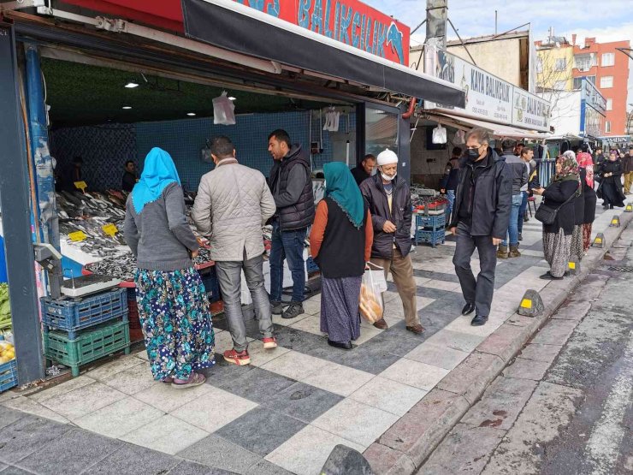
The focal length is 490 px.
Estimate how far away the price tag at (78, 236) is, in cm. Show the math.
Edge pixels: (69, 239), (86, 234)
Actual span ~ 20.3 cm
Span in the image = sqrt((86 - 69)**2 + (239 - 234)**2) = 18 px
Distance from the camera = focal length * actual span / span in the image = 490 * 20.3 / 18 = 552.6 cm
